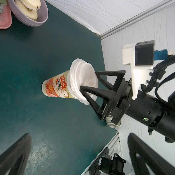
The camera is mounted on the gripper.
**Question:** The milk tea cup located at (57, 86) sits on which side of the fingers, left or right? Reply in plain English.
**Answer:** The milk tea cup located at (57, 86) lies to the gripper's left.

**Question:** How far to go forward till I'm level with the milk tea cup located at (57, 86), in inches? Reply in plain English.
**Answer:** The milk tea cup located at (57, 86) lies ahead of the gripper tips, along the gripper axis, by 7.1 in.

